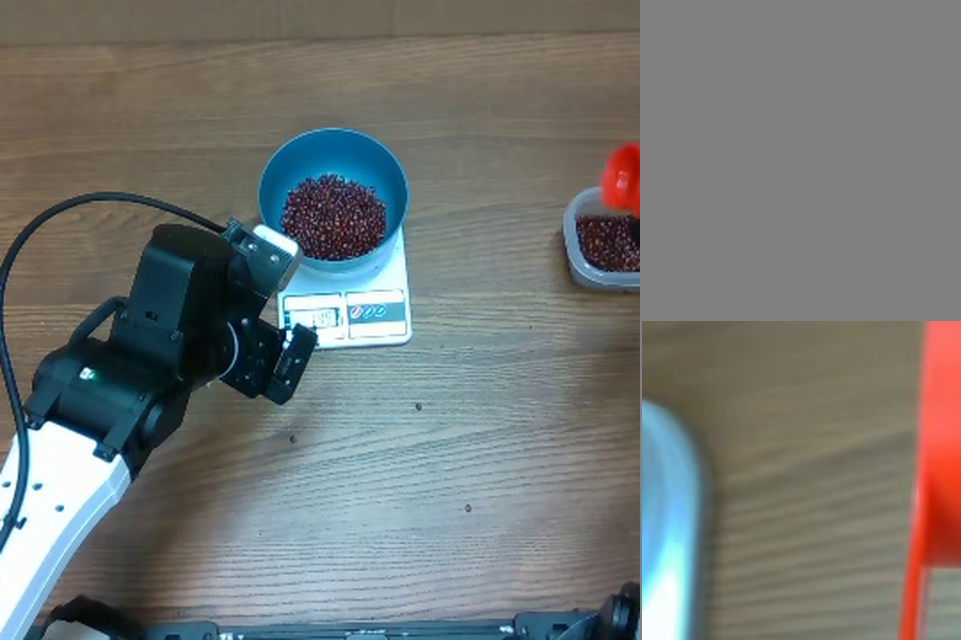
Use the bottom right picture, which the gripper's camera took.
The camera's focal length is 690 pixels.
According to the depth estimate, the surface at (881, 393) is 35.1 centimeters from the camera.
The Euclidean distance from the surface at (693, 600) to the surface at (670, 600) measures 1.4 centimeters.
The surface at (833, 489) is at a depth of 35.1 centimeters.
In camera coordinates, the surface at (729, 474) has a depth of 39.1 centimeters.
